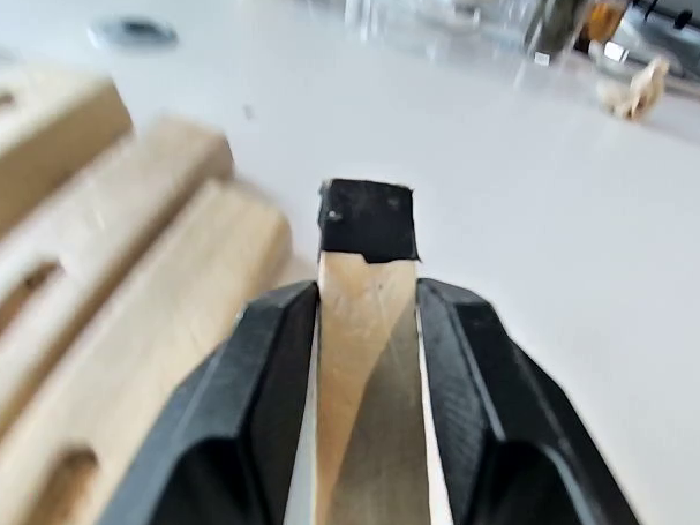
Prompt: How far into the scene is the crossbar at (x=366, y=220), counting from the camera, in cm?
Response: approximately 11.6 centimeters

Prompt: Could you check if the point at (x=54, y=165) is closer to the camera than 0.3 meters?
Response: yep

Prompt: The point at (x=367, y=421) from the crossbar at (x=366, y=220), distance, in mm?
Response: approximately 61 millimeters

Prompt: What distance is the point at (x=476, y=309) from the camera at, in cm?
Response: approximately 7.5 centimeters

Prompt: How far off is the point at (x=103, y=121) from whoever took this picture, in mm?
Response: approximately 176 millimeters

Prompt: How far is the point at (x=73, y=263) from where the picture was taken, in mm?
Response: approximately 112 millimeters

